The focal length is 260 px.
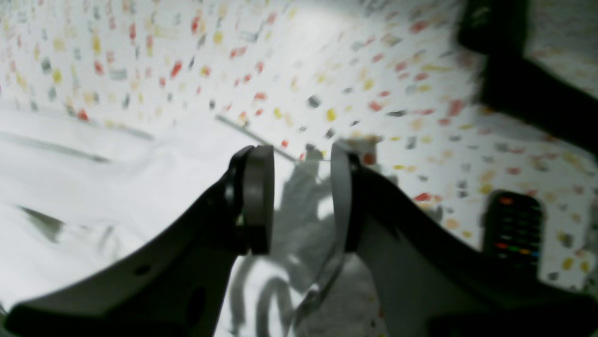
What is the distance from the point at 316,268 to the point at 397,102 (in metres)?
0.197

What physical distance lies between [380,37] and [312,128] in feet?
0.449

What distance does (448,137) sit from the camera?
280mm

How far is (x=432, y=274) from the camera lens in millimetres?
55

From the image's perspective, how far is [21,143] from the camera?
0.874ft

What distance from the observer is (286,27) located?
0.303 m

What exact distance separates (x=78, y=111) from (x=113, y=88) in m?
0.045

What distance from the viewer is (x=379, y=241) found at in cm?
7.9

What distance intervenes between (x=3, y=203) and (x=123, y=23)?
23.1cm

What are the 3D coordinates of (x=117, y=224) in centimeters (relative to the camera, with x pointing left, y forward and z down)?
(18.2, 25.5, 5.6)

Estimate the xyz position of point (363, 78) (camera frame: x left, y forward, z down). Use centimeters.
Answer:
(-7.2, 29.0, -10.2)

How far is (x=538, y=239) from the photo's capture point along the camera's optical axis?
0.248 meters

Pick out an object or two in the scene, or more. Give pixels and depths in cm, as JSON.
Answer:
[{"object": "remote control", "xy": [514, 232], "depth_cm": 24.8}]

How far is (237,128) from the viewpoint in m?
0.281

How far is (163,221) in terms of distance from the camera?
258mm
